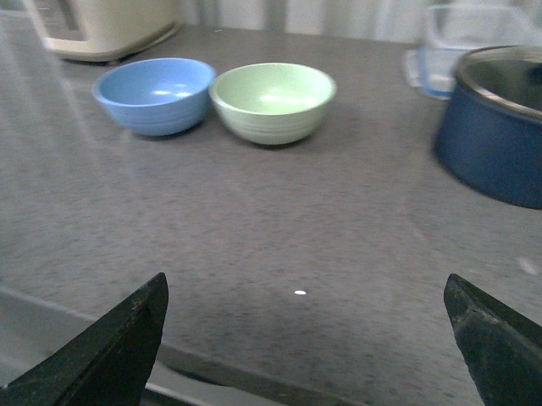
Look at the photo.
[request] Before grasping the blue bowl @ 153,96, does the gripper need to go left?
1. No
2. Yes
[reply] 2. Yes
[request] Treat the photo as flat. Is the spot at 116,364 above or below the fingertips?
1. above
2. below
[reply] 2. below
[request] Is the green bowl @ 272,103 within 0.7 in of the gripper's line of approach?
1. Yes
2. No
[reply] 2. No
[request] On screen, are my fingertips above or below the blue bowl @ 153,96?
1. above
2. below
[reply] 2. below
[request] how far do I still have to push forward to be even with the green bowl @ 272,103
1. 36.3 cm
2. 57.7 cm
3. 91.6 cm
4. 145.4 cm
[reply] 1. 36.3 cm
